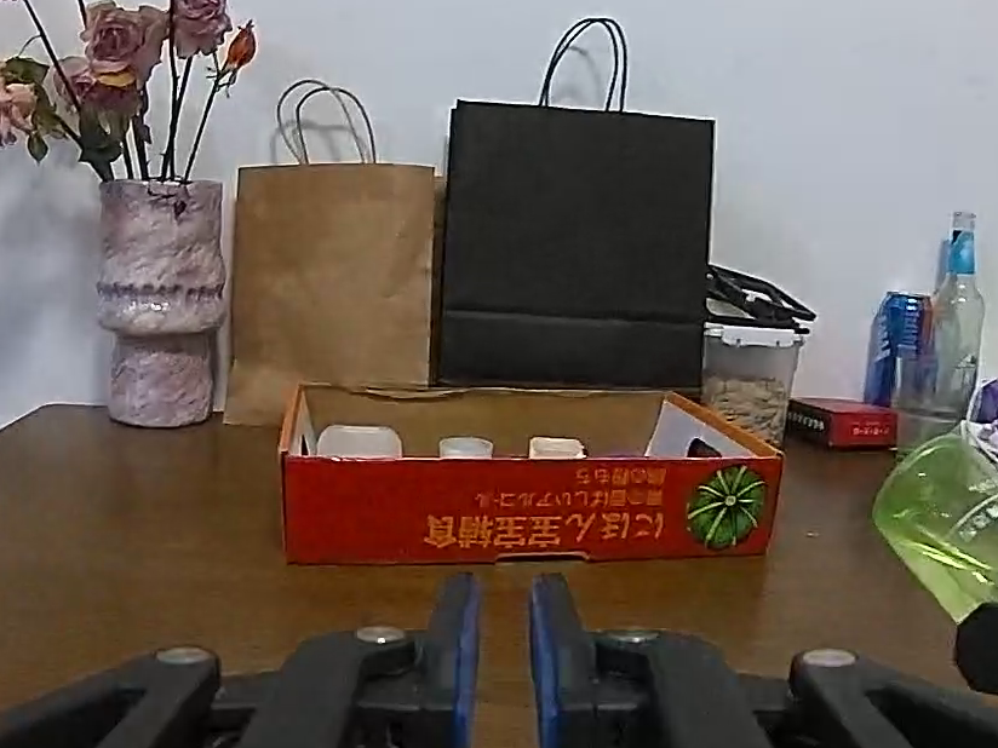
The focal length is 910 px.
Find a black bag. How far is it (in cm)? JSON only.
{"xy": [574, 216], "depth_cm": 83.2}
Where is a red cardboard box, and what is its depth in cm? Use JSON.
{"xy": [642, 494], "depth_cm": 56.4}
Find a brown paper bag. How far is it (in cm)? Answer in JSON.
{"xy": [332, 242], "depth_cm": 86.6}
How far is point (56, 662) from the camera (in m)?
0.385
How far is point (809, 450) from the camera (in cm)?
88.6
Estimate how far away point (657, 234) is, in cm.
83.7
